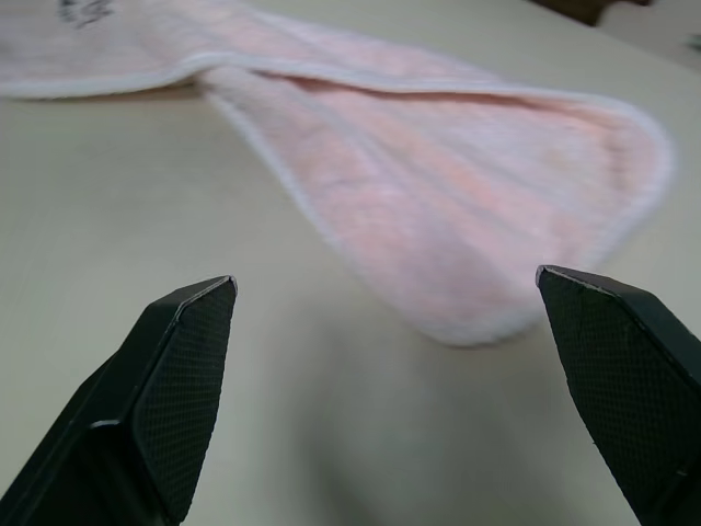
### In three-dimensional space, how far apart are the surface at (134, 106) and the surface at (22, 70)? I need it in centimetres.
6.8 cm

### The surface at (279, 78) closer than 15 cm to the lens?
no

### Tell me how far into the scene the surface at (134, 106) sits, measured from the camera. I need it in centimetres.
23.6 cm

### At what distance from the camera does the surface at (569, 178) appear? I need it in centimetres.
22.5 cm

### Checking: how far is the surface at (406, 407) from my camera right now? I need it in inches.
5.5 in

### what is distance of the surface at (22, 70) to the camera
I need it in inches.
9.4 in

